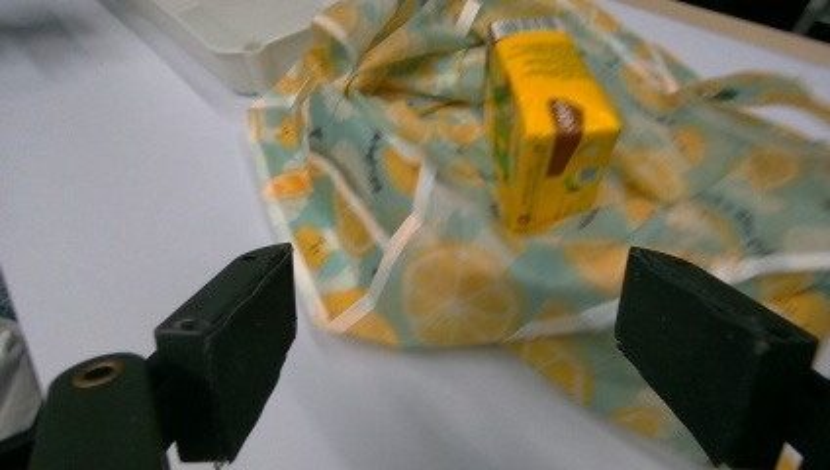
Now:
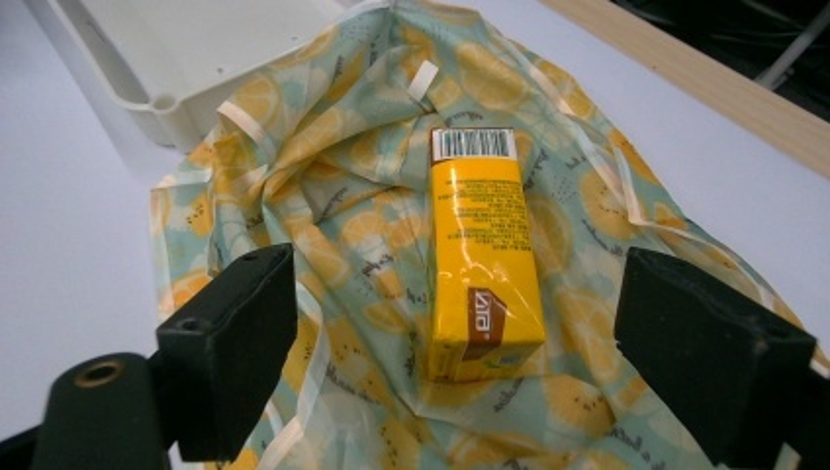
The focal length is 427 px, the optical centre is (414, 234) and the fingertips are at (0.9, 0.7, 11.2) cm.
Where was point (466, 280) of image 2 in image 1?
[544, 97]
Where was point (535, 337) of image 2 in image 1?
[611, 127]
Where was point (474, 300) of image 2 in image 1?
[554, 108]
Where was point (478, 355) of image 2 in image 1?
[560, 166]
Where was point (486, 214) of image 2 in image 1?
[550, 61]
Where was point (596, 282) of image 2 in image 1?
[647, 137]
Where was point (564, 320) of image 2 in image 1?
[624, 168]
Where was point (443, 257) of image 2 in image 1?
[521, 88]
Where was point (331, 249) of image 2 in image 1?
[416, 120]
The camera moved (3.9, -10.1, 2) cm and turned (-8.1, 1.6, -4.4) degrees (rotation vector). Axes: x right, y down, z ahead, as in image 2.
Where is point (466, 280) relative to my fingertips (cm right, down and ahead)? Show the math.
In image 1: (544, 97)
Lens distortion: small
Corrected for the turn = (544, 97) rotated by (8.1, -1.6, 4.4) degrees = (551, 39)
Parallax in y = 39 - 280 = -241 px
Pixels from centre = 39 - 234 = -195 px
Depth = (focal length × move down - pixels from centre × move ahead) / parallax = (427 × (-10.1) - (-195) × 2) / (-241) = (-4312.7 - (-390)) / (-241) = -3922.7 / (-241) = 16.3 cm
Right of the camera = (x - centre x) × depth / focal length = (466 - 414) × 16.3 / 427 = 2.0 cm
Down from the camera = (y - centre y) × depth / focal length = (280 - 234) × 16.3 / 427 = 1.8 cm
From the fingertips = (right, down, depth) - fingertips = (2.0, 1.8, 16.3) - (0.9, 0.7, 11.2) = (1.1, 1.1, 5.1) cm
Between the fingers? no
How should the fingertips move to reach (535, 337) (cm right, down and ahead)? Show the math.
In image 1: (611, 127)
Lens distortion: small
Corrected for the turn = (611, 127) rotated by (8.1, -1.6, 4.4) degrees = (615, 78)
Parallax in y = 78 - 337 = -259 px
Pixels from centre = 78 - 234 = -156 px
Depth = (focal length × move down - pixels from centre × move ahead) / parallax = (427 × (-10.1) - (-156) × 2) / (-259) = (-4312.7 - (-312)) / (-259) = -4000.7 / (-259) = 15.4 cm
Right of the camera = (x - centre x) × depth / focal length = (535 - 414) × 15.4 / 427 = 4.4 cm
Down from the camera = (y - centre y) × depth / focal length = (337 - 234) × 15.4 / 427 = 3.7 cm
From the fingertips = (right, down, depth) - fingertips = (4.4, 3.7, 15.4) - (0.9, 0.7, 11.2) = (3.5, 3.0, 4.2) cm
Between the fingers? no
